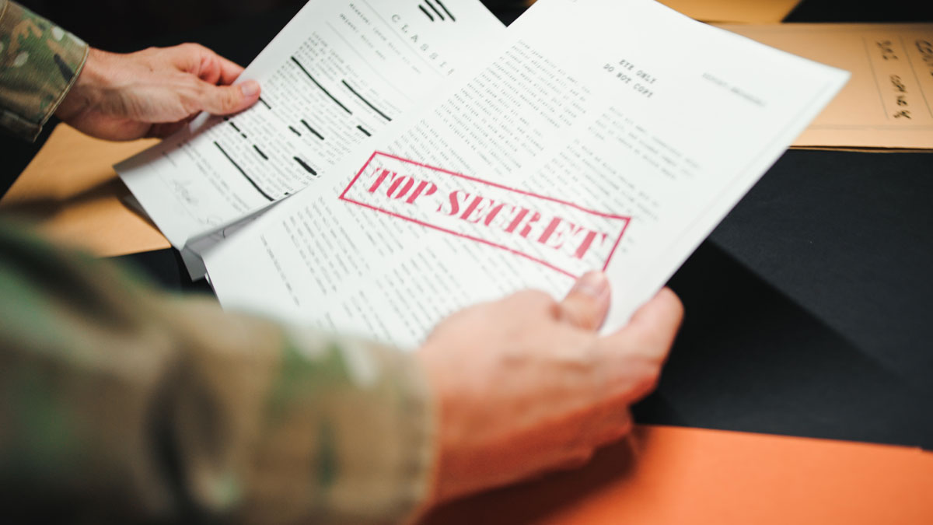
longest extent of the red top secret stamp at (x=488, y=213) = 15.6 cm.
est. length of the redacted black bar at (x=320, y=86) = 6.6 cm.
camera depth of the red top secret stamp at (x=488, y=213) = 37.6 cm.
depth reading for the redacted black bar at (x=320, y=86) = 51.6 cm.
